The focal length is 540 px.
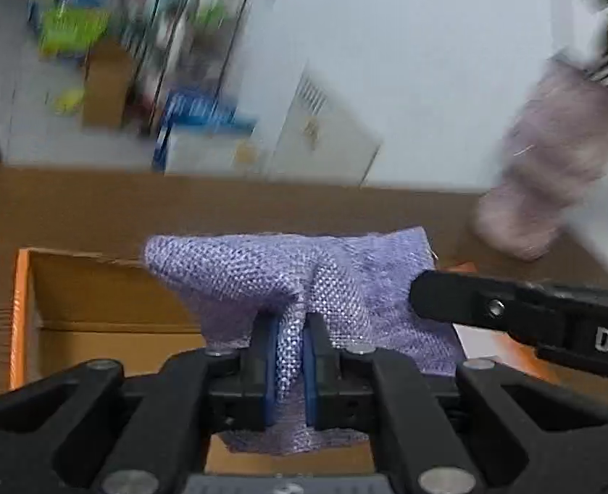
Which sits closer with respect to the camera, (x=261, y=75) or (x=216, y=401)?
(x=216, y=401)

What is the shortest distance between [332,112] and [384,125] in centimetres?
20.1

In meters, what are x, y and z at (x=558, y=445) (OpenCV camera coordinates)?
(0.035, 0.028, 0.066)

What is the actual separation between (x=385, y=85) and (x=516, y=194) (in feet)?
2.214

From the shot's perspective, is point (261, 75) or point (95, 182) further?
point (261, 75)

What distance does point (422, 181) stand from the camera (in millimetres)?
1115

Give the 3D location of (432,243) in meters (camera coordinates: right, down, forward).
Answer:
(0.145, -0.003, 0.599)

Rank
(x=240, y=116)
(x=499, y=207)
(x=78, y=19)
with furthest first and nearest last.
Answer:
1. (x=78, y=19)
2. (x=240, y=116)
3. (x=499, y=207)

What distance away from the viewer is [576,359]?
119mm

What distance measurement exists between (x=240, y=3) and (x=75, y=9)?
1013 millimetres

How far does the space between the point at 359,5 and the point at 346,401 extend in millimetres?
1355

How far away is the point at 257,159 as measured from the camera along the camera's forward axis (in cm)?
162.7

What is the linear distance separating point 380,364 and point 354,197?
1.727ft

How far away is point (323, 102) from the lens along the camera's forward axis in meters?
1.412

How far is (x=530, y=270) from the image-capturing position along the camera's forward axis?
630 mm

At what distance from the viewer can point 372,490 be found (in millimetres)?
62

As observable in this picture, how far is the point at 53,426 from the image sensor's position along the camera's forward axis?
71 millimetres

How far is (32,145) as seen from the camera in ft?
5.714

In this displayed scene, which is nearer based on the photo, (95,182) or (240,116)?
(95,182)

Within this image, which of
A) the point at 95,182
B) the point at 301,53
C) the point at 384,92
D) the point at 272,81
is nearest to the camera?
the point at 95,182

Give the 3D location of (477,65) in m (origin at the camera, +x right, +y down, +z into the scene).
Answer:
(0.338, -0.345, 0.970)

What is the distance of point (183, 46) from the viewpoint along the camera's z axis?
184.3cm

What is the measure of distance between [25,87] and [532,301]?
238.5 centimetres
